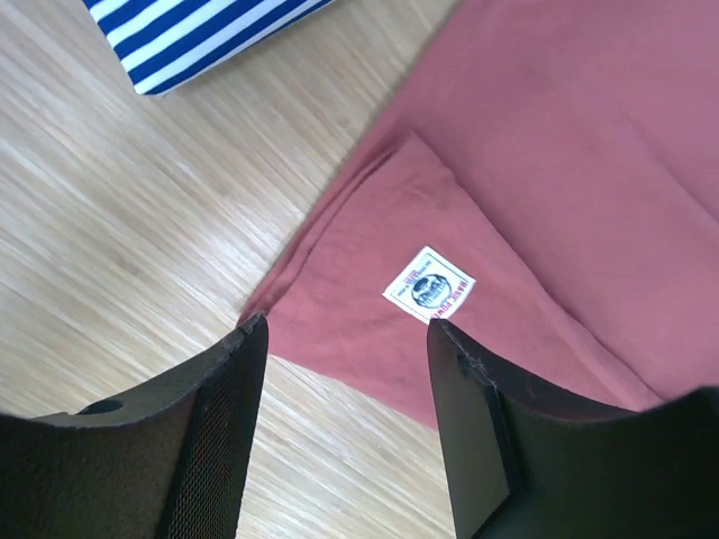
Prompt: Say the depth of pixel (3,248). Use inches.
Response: About 8.9 inches.

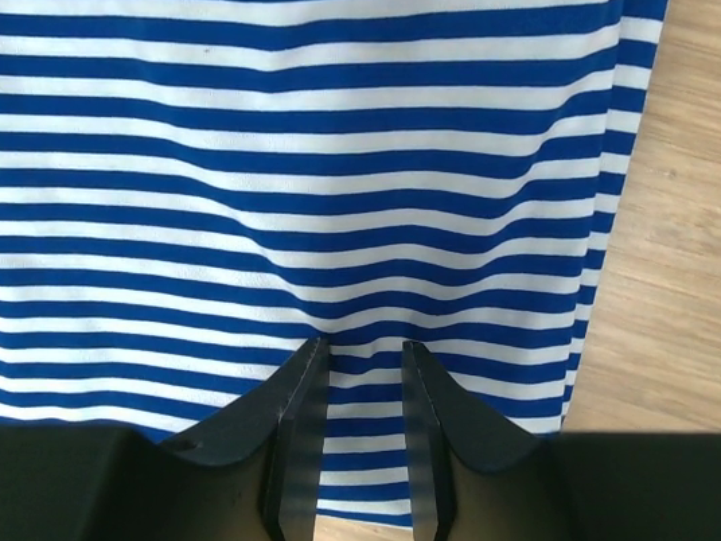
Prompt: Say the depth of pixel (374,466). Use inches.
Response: About 6.4 inches.

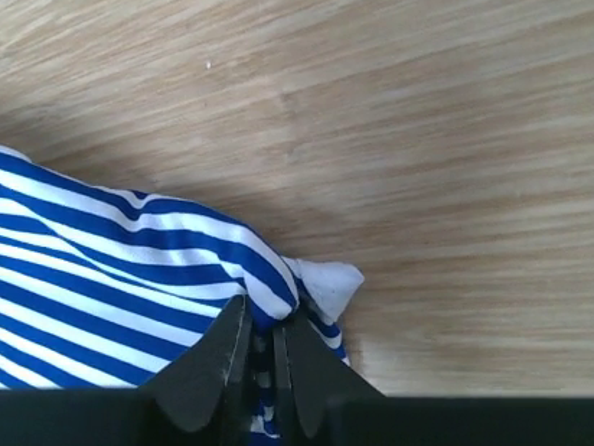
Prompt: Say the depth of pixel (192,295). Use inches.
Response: About 6.1 inches.

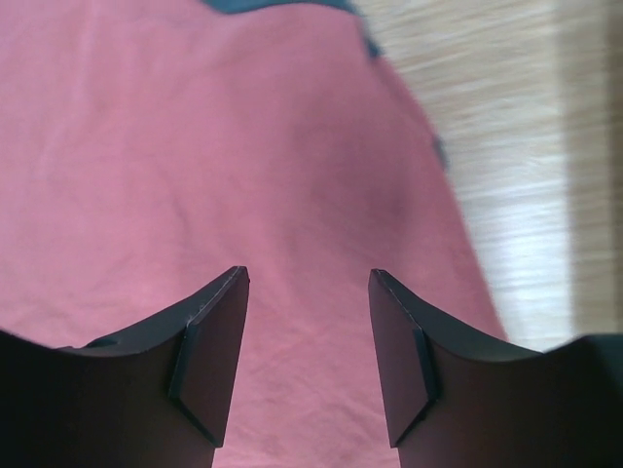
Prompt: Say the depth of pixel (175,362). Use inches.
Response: About 3.0 inches.

